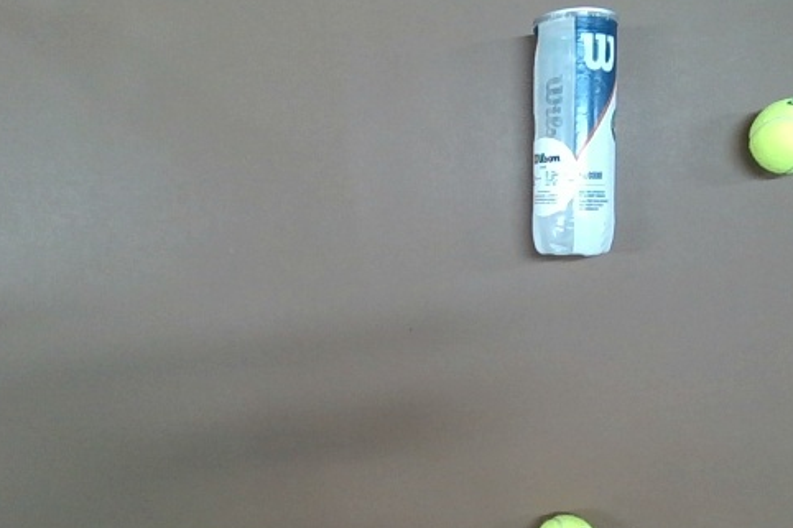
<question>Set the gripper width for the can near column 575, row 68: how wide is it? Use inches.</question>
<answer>The real-world width of the can near column 575, row 68 is close to 2.7 inches.</answer>
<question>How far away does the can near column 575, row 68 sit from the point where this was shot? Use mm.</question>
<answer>In camera coordinates, the can near column 575, row 68 has a depth of 547 millimetres.</answer>
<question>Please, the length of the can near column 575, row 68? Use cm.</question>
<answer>End to end, the can near column 575, row 68 spans about 20.9 centimetres.</answer>
